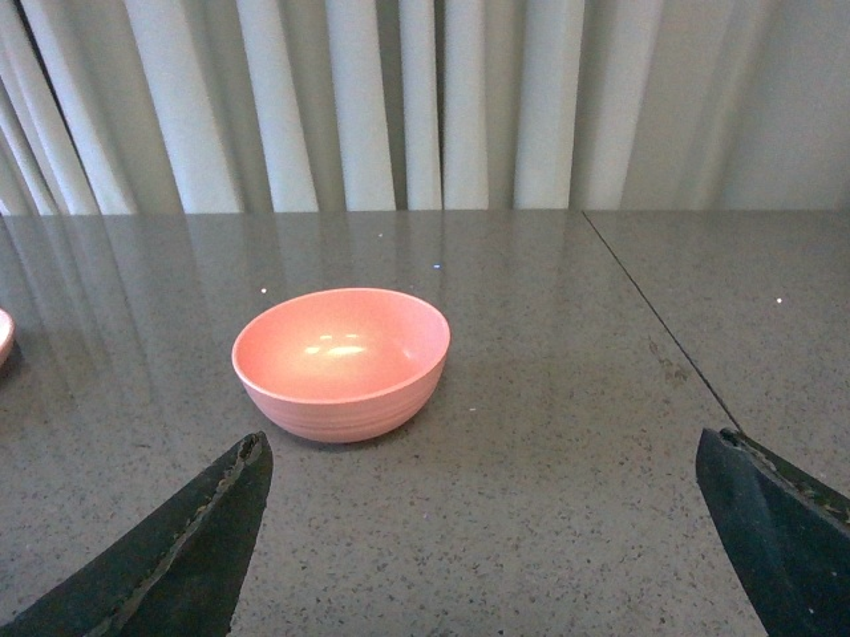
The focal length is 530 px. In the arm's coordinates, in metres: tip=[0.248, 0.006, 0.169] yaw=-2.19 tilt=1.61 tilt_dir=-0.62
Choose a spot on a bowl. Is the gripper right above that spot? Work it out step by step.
Bowl: at (341, 360)
Where the gripper would land: below the image
Error right in the image ≈ -0.075 m
Error up in the image ≈ 0.255 m
Image right, in the arm's axes = (cos(yaw), sin(yaw)) = (cos(-2.19), sin(-2.19)) = (-0.580, -0.814)
Image up, in the arm's axes = (-sin(yaw), cos(yaw)) = (0.814, -0.580)
Move = error right * image right + error up * image up = -0.075 * (-0.580, -0.814) + 0.255 * (0.814, -0.580) = (0.251, -0.087) m
New position = tip + move = (0.248, 0.006) + (0.251, -0.087) = (0.499, -0.081) m
Length of the move = sqrt(0.251^2 + (-0.087)^2) = 0.266 m
Lined up (within 0.02 m)? 0.266 >= 0.02, so no
